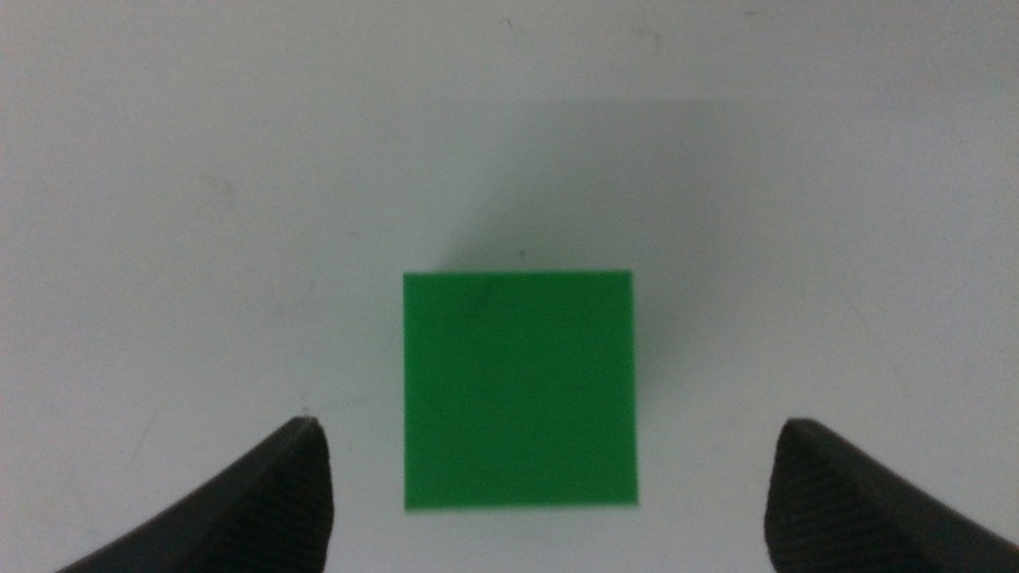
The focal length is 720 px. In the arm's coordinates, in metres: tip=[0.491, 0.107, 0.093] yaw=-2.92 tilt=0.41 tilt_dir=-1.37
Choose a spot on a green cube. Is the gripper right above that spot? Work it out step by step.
Green cube: pixel (518, 336)
Going straight down, the gripper lands at: (539, 442)
Error right in the picture ≈ -0.004 m
Error up in the picture ≈ 0.022 m
Picture right, in the arm's axes = (cos(yaw), sin(yaw)) = (cos(-2.92), sin(-2.92)) = (-0.976, -0.220)
Picture up, in the arm's axes = (-sin(yaw), cos(yaw)) = (0.220, -0.976)
Move = error right × picture right + error up × picture up = -0.004 × (-0.976, -0.220) + 0.022 × (0.220, -0.976) = (0.009, -0.021) m
Goal = tip + move = (0.491, 0.107) + (0.009, -0.021) = (0.500, 0.086) m
Distance to move = √(0.009² + (-0.021)²) = 0.023 m
Lined up (within 0.02 m)? 0.023 ≥ 0.02, so no
